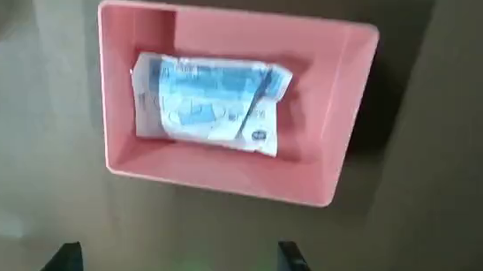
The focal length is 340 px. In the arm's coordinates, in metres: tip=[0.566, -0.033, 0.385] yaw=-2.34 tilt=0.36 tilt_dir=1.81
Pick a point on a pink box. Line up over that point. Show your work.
Pink box: at (328, 54)
Where the gripper would land: (248, 56)
Error right in the picture ≈ 0.111 m
Error up in the picture ≈ 0.007 m
Picture right, in the arm's axes = (cos(yaw), sin(yaw)) = (cos(-2.34), sin(-2.34)) = (-0.696, -0.718)
Picture up, in the arm's axes = (-sin(yaw), cos(yaw)) = (0.718, -0.696)
Move = error right * picture right + error up * picture up = 0.111 * (-0.696, -0.718) + 0.007 * (0.718, -0.696) = (-0.072, -0.085) m
Goal = tip + move = (0.566, -0.033) + (-0.072, -0.085) = (0.494, -0.118) m
Distance to move = sqrt((-0.072)^2 + (-0.085)^2) = 0.111 m
Lined up already (within 0.02 m)? 0.111 >= 0.02, so no
